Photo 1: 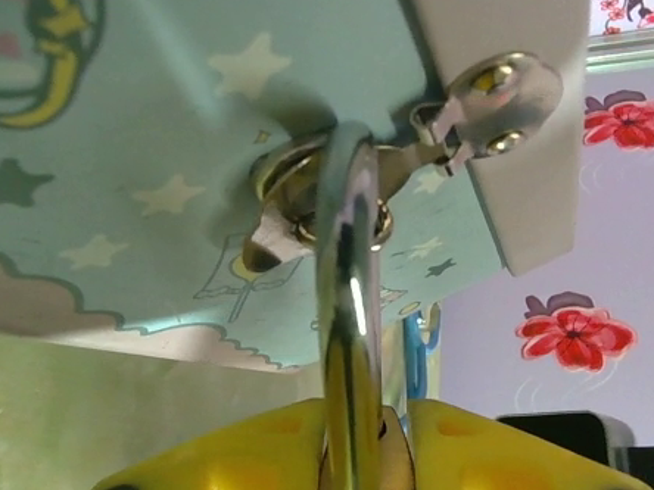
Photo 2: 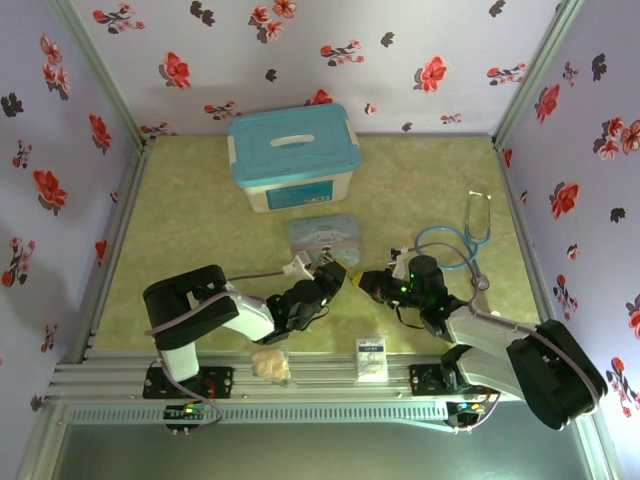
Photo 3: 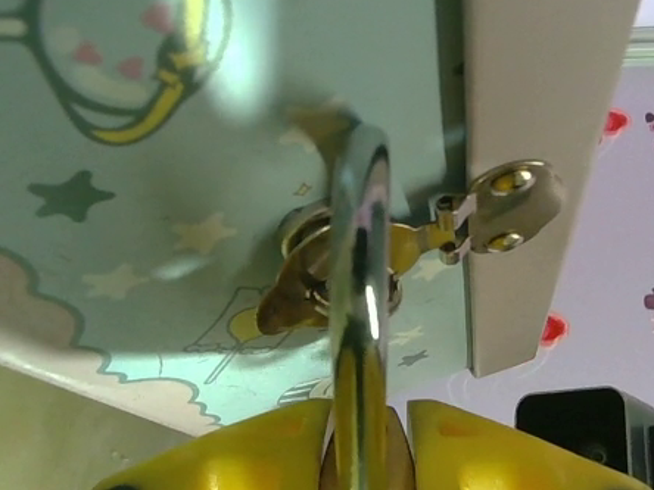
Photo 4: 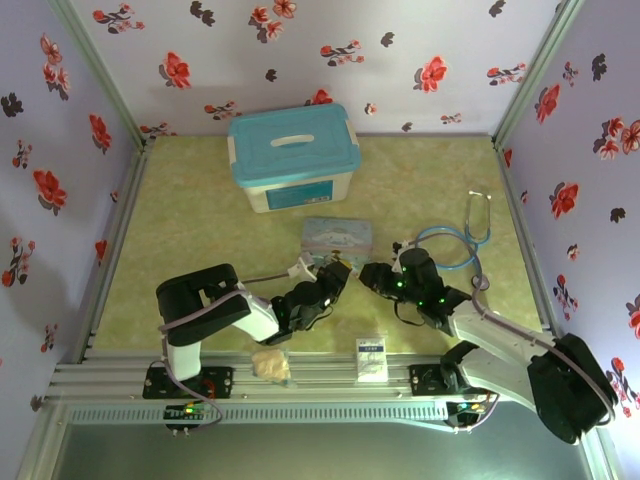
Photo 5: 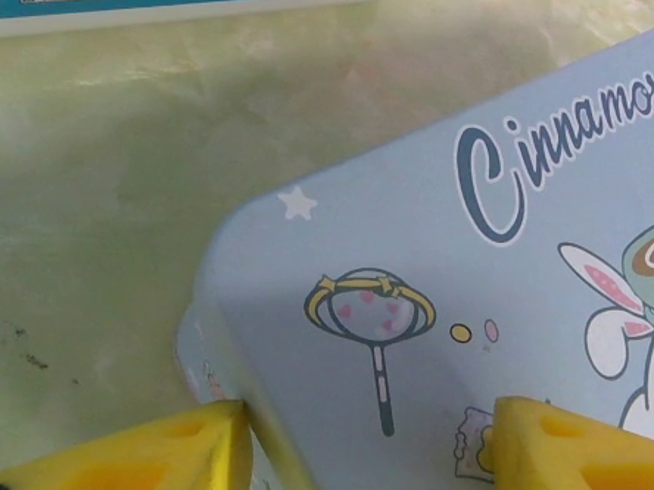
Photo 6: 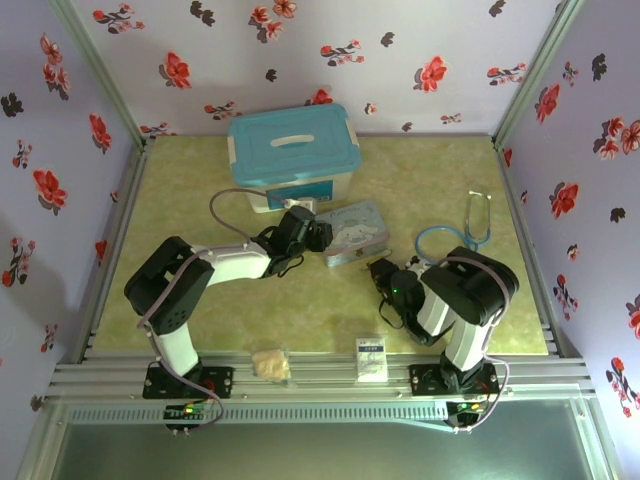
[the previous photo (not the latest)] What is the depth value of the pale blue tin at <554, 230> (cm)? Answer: roughly 11.3 cm
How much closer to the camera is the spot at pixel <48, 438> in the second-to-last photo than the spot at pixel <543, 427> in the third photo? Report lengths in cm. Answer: 5.7 cm
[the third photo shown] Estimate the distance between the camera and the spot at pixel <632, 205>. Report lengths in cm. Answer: roughly 65.4 cm
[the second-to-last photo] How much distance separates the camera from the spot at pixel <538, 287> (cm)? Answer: roughly 10.7 cm
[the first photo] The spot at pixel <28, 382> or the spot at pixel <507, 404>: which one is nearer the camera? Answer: the spot at pixel <28, 382>
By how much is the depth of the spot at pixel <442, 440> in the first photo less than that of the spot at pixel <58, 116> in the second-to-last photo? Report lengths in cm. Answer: 8.6 cm
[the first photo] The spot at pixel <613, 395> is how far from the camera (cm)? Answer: roughly 59.1 cm
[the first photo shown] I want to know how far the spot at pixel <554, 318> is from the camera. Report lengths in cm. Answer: roughly 63.8 cm
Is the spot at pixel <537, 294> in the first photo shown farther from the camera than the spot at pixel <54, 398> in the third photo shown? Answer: yes
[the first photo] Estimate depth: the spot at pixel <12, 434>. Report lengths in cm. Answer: roughly 13.6 cm
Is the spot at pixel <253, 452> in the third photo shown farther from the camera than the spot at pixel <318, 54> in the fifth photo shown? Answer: no
